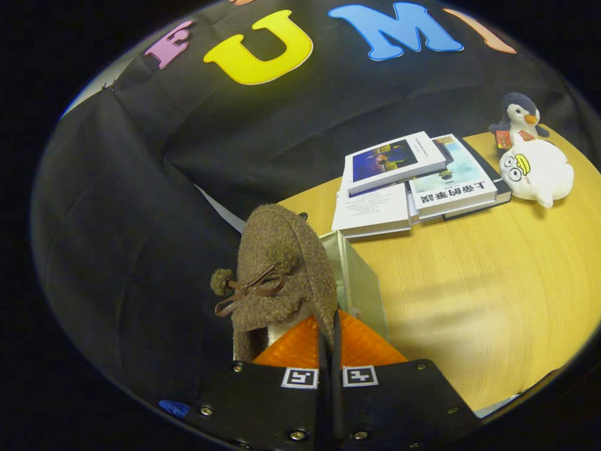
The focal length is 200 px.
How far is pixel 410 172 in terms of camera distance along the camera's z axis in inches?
14.50

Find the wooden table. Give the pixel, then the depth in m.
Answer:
(487, 300), 0.204 m

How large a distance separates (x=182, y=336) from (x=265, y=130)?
3.031ft

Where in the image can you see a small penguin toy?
[518,116]

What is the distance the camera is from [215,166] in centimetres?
78.3

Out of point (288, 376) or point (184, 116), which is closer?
point (288, 376)

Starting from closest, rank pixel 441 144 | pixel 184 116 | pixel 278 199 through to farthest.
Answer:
pixel 441 144, pixel 184 116, pixel 278 199

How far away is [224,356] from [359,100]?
1.207 meters

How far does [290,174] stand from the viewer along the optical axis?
2.549 feet

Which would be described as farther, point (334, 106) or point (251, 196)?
point (251, 196)

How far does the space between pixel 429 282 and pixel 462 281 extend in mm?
64

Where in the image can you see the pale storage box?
(362, 281)

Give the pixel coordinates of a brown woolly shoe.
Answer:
[280,262]

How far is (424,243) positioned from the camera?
13.65 inches

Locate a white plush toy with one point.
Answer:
(536, 173)

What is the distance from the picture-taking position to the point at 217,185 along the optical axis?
0.861m

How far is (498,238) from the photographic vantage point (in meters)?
0.244

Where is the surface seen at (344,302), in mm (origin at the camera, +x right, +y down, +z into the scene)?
(45, 97, 205)

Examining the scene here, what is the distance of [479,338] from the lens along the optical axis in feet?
0.574

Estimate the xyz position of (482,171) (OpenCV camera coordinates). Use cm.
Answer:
(34.9, -12.9, 27.2)

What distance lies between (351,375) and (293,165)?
0.757 metres

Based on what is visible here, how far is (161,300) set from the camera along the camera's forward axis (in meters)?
0.595
